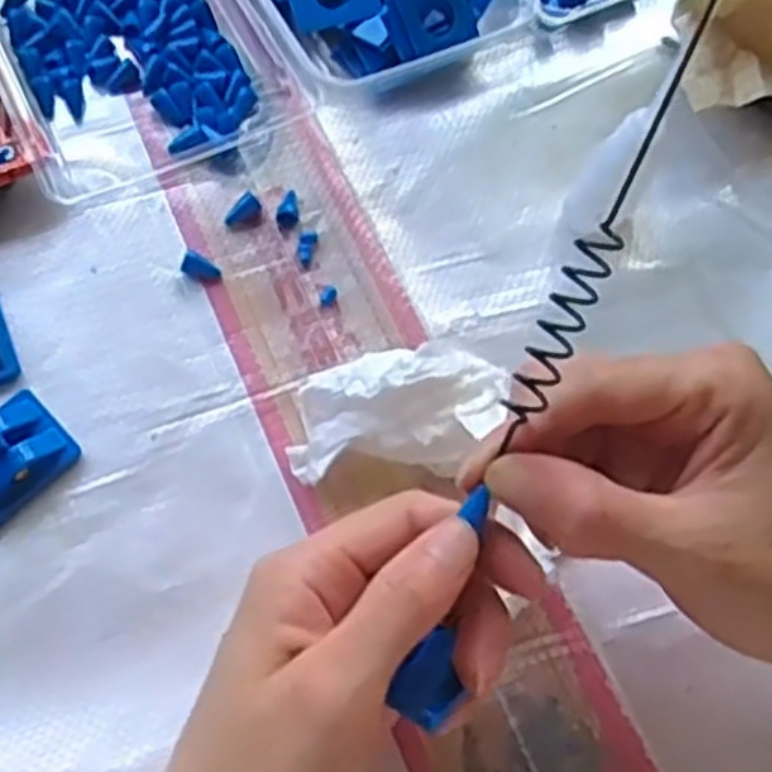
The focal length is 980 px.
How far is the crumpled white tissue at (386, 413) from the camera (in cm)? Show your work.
Edge pixels: (294, 400), (508, 391)
Real size ≈ 7.7 cm
Size in the image = √((508 - 294)² + (400 - 391)²) = 214 px
Depth = focal length · real size / size in the image = 980 · 7.7 / 214 = 35.3 cm
